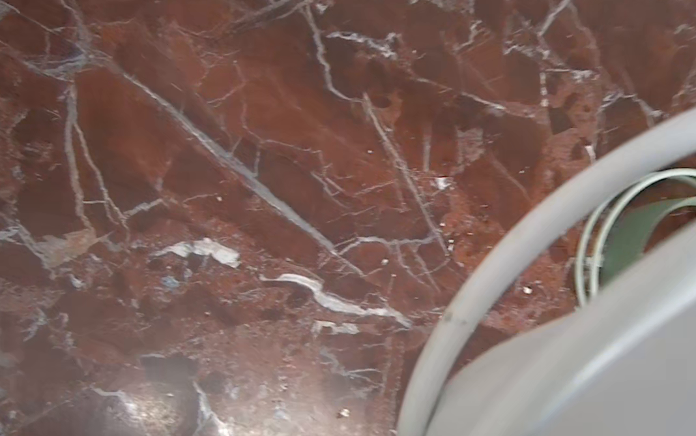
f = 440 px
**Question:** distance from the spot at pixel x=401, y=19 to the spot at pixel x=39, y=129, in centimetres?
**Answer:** Around 26.3cm.

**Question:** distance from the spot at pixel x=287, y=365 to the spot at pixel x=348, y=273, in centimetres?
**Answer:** Around 8.2cm.

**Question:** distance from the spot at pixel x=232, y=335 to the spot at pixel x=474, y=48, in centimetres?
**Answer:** Around 29.3cm.

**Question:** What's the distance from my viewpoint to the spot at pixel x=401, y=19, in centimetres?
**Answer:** Around 36.1cm.

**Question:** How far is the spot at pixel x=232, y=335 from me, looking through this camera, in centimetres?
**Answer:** Around 34.2cm.

